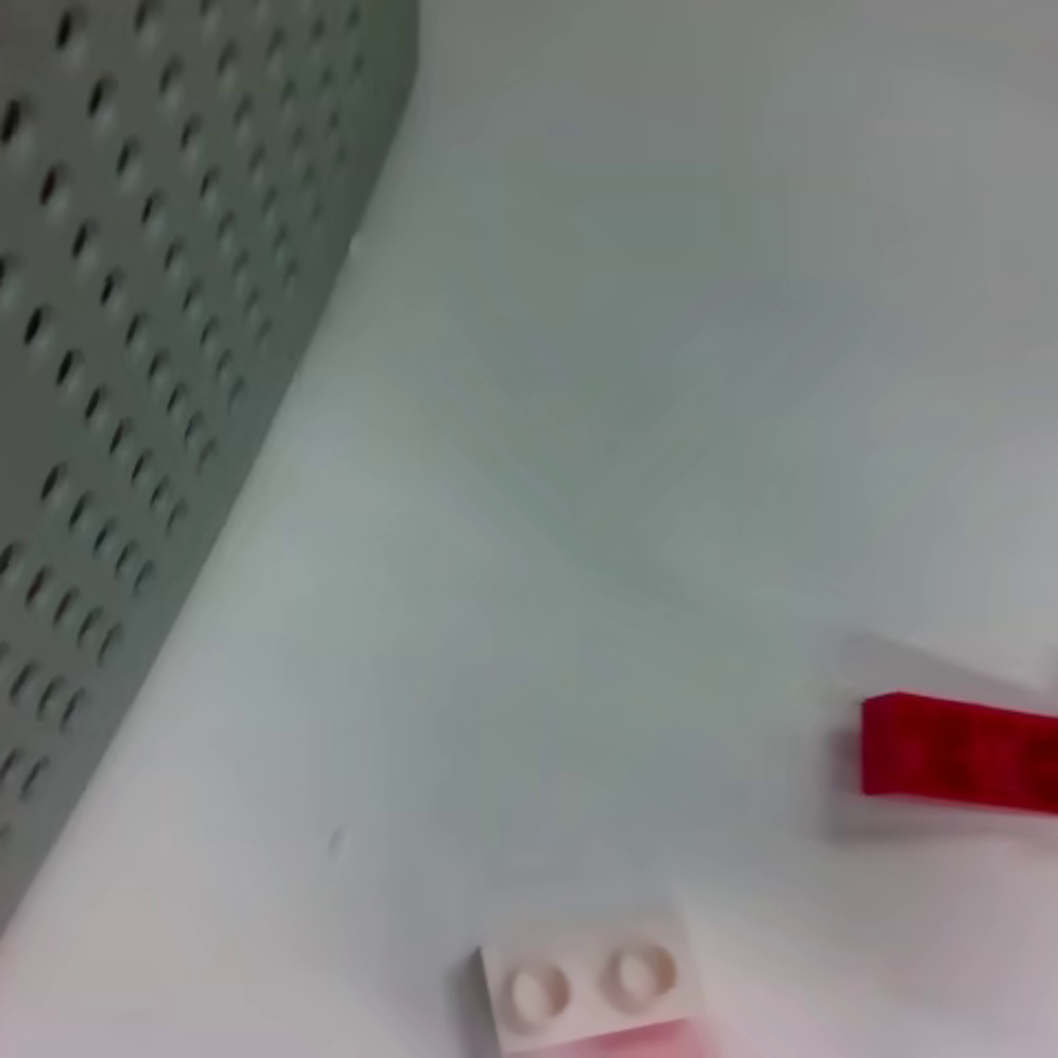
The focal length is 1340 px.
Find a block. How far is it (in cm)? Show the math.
Pixel: (607, 990)
Edges: (495, 1018), (695, 982)
Apparent size = √((695 - 495)² + (1018 - 982)²) = 203 px
True size ≈ 3.0 cm
Depth = focal length · true size / apparent size = 1340 · 3.0 / 203 = 19.8 cm
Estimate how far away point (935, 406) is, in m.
0.233
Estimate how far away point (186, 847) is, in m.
0.216
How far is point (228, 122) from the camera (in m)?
0.159
